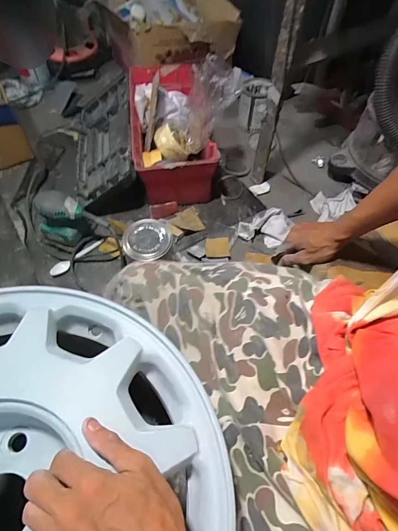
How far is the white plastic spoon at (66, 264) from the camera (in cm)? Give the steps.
Edge pixels: (49, 274), (102, 241)
True size parallel to the image plane ~ 15.3 cm
Size in the image = sqrt((102 - 49)**2 + (274 - 241)**2) = 62 px
Focal length ~ 330 px
Distance from the camera = focal length * true size / size in the image = 330 * 15.3 / 62 = 81.4 cm
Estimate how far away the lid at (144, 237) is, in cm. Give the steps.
Edge pixels: (121, 240), (173, 240)
True size parallel to the image plane ~ 11.0 cm
Size in the image = 173 - 121 = 52 px
Distance from the camera = focal length * true size / size in the image = 330 * 11.0 / 52 = 69.8 cm
